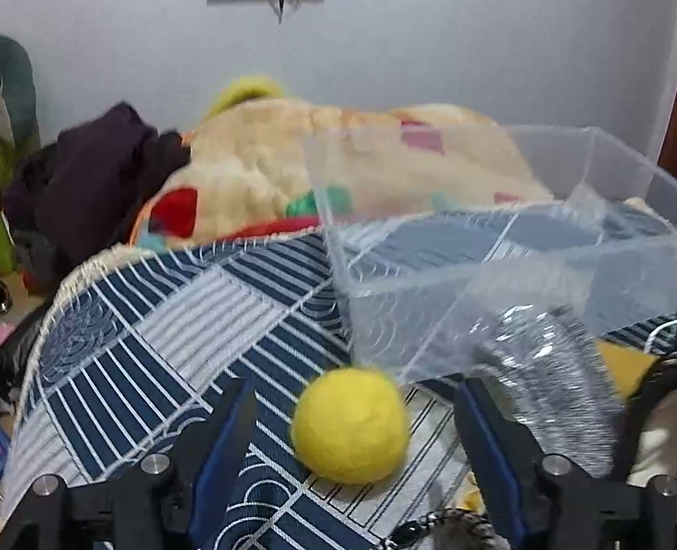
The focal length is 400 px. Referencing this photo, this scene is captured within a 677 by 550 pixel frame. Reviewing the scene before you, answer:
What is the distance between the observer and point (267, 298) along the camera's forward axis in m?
0.242

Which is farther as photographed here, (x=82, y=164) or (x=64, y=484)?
(x=82, y=164)

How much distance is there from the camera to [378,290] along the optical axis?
142 mm

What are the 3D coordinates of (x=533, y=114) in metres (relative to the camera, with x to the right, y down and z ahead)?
(0.876, -0.739, 1.556)

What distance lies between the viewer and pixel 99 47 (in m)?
1.116

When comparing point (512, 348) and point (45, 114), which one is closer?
point (512, 348)

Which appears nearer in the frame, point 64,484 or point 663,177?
point 64,484

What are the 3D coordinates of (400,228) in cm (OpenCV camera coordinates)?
(4.6, -3.5, 29.6)

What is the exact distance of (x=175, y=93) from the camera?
1301 mm

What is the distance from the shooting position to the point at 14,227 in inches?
23.77

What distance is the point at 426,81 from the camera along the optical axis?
1.428 m

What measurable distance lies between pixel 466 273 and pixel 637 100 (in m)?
2.279

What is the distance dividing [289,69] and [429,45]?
546mm

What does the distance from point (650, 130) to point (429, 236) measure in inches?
91.58

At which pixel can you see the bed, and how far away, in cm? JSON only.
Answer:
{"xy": [147, 346], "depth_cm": 21.7}

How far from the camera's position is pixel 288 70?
52.57 inches

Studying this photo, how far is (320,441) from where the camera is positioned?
5.46 inches

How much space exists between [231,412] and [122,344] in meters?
0.163
